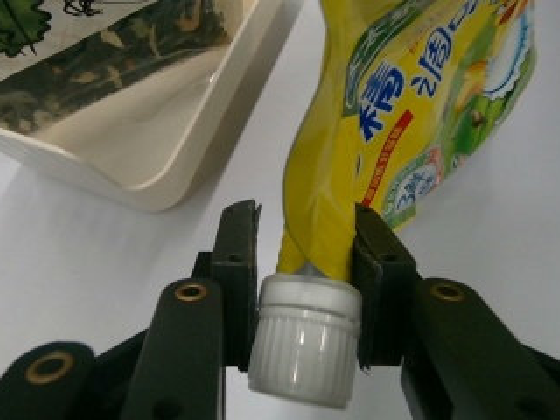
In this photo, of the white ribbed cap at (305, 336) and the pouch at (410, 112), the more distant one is the pouch.
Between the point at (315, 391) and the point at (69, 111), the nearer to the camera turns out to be the point at (315, 391).
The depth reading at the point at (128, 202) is twenty-two centimetres.
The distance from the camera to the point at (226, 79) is twenty-three centimetres.
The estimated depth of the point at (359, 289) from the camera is eight centimetres.
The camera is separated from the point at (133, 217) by twenty-four centimetres.
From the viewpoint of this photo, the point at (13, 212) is twenty-five centimetres away.
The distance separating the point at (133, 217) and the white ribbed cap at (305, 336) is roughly nineteen centimetres.
